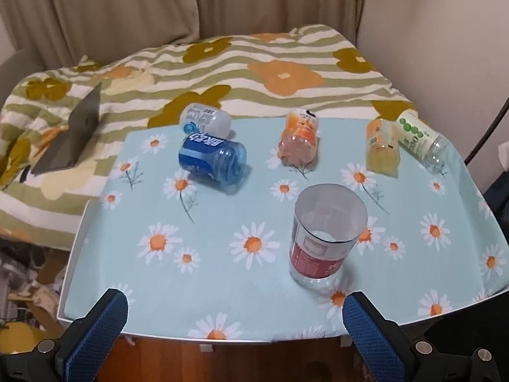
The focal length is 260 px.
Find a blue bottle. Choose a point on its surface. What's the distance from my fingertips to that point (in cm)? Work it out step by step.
Where the fingertips would meet: pixel (235, 285), depth ≈ 13.1 cm
Blue bottle: pixel (204, 155), depth ≈ 35.5 cm
Ahead = object depth - fingertip depth = 35.5 - 13.1 = 22.4 cm
Right of the fingertips ≈ -4.4 cm
Down from the fingertips ≈ -12.5 cm
Distance = sqrt(ahead^2 + right^2 + down^2) = sqrt(22.4^2 + (-4.4)^2 + (-12.5)^2) = 26.0 cm
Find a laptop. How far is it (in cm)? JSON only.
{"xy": [64, 151], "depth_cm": 79.2}
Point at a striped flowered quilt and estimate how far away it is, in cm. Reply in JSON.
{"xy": [310, 67], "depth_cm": 91.9}
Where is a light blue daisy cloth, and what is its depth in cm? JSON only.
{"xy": [197, 258], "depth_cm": 33.2}
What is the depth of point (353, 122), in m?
0.452
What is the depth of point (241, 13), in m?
1.167
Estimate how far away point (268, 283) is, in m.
0.304
